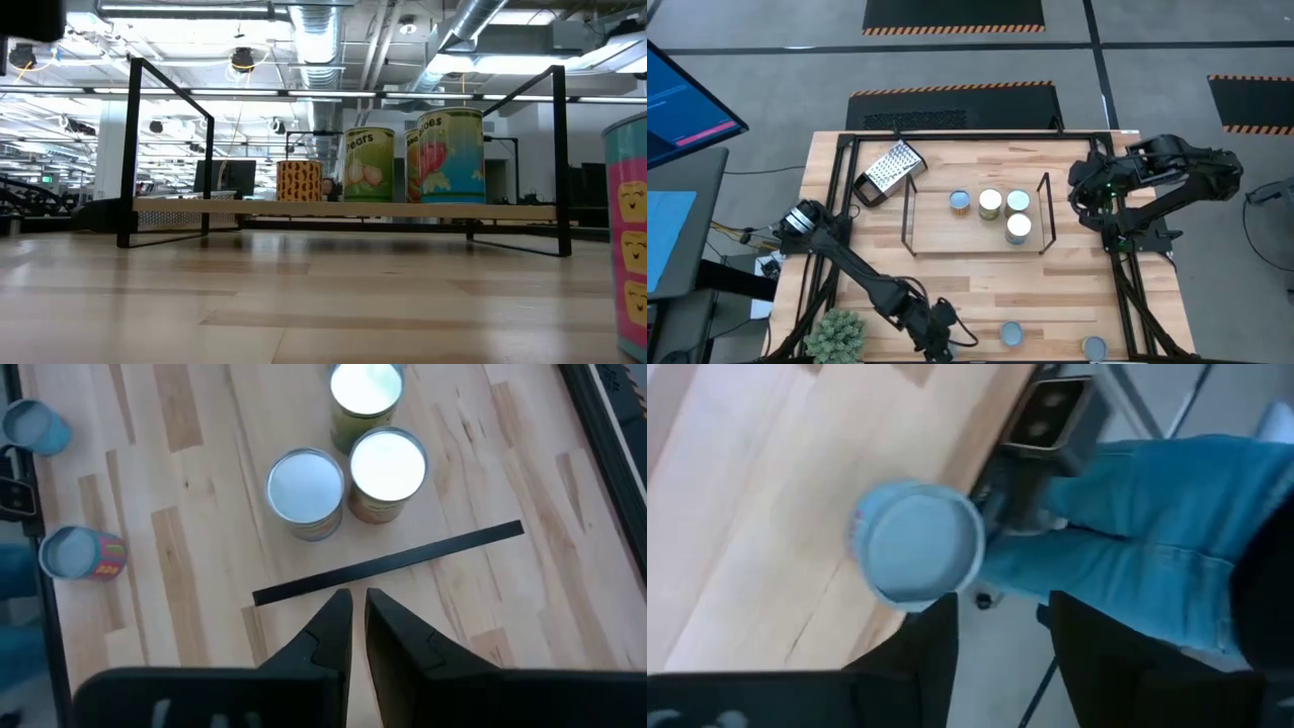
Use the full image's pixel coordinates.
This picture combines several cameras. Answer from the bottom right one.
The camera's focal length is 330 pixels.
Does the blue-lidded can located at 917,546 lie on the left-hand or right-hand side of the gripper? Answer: Left
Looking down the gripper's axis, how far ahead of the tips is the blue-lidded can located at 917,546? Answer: 5 centimeters
